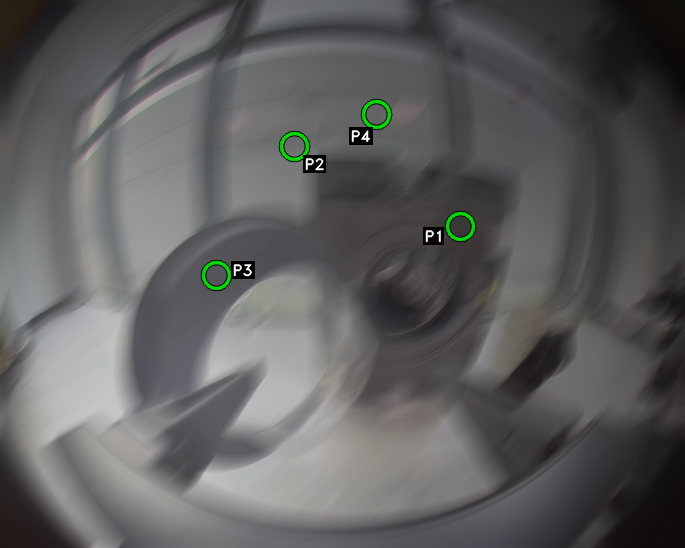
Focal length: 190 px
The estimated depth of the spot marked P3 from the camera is 7in.
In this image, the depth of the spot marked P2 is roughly 37in.
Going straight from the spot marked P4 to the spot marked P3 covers 48in.
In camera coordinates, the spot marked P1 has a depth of 17in.
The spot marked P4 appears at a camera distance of 35in.
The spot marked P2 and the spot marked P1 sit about 40in from each other.
